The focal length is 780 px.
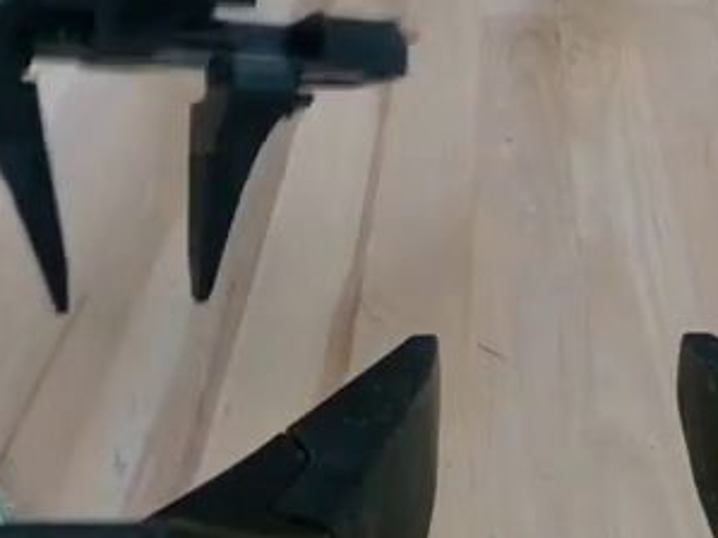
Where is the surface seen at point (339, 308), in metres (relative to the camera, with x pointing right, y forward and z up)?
(-0.007, 0.326, -0.016)

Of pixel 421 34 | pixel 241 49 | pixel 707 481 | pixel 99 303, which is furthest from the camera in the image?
pixel 421 34

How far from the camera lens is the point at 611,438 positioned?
26.9 cm

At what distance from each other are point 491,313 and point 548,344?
0.028 m

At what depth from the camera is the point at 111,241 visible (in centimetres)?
37.2

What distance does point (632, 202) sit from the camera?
1.129 feet

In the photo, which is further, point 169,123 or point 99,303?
point 169,123

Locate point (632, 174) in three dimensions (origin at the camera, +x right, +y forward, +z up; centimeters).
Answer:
(13.1, 35.6, 4.5)

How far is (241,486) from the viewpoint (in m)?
0.067

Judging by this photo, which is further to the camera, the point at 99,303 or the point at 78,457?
the point at 99,303

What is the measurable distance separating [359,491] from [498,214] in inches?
11.61

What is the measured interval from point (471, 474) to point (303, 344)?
0.286ft

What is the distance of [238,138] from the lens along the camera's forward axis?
25.9 cm

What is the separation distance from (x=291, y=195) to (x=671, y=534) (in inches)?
8.79

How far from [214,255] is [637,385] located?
0.524ft

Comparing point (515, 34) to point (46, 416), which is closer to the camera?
point (46, 416)

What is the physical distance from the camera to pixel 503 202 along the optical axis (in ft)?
1.166

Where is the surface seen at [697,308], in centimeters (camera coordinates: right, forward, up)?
(13.7, 29.9, -1.6)

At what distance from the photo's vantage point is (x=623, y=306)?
1.003ft

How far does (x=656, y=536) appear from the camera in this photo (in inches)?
9.59

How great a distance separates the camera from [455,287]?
32.5 centimetres

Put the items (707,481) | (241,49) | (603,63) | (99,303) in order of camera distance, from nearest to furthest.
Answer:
(707,481)
(241,49)
(99,303)
(603,63)

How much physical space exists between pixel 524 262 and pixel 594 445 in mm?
90
